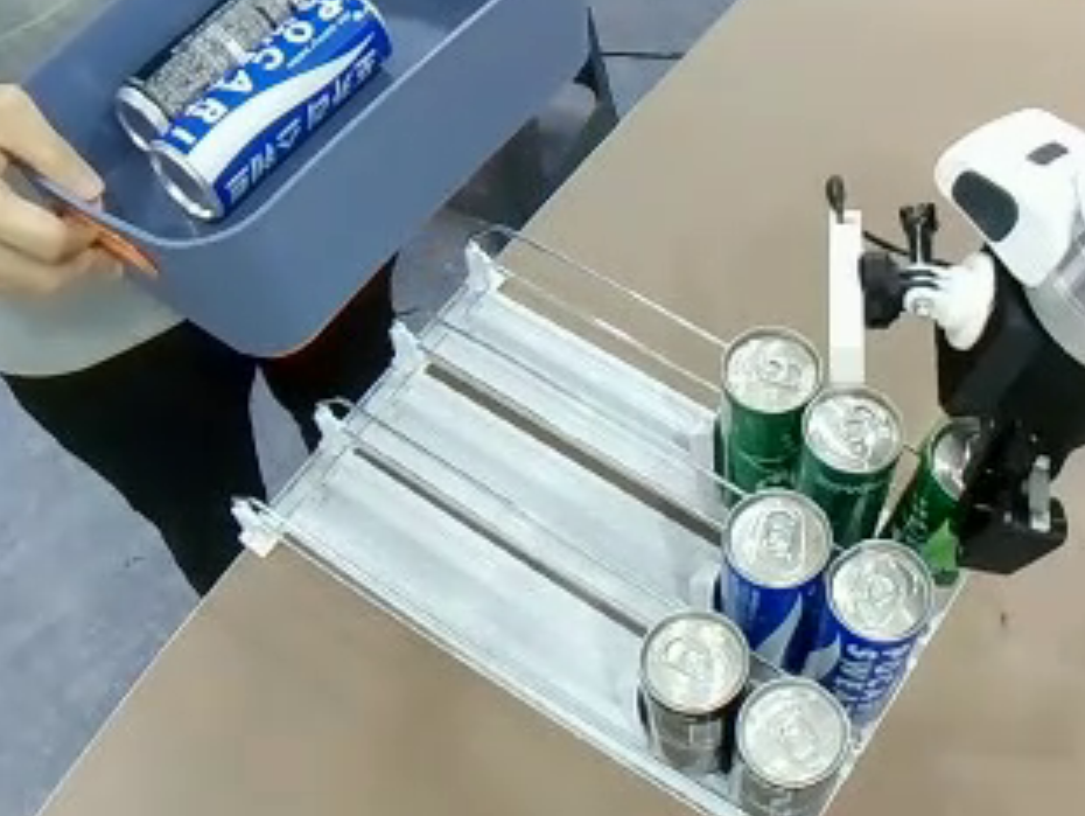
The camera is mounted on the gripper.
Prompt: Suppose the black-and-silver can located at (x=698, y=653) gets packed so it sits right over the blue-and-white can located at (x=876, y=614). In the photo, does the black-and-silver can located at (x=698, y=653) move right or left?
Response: right

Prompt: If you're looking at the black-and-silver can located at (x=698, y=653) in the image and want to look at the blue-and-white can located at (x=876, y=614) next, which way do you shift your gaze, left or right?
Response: right

